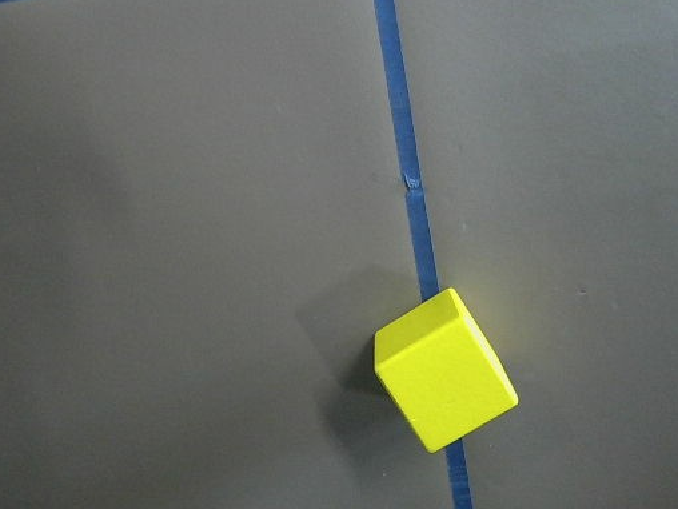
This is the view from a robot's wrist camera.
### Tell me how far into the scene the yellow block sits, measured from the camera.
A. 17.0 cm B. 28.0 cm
B

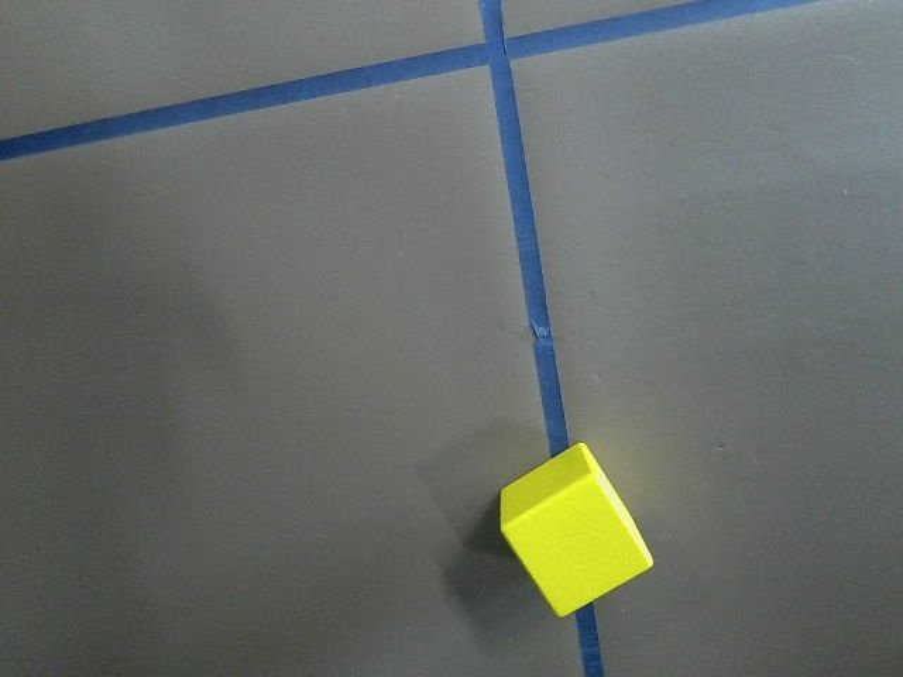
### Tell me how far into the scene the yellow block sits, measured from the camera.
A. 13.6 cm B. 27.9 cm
B

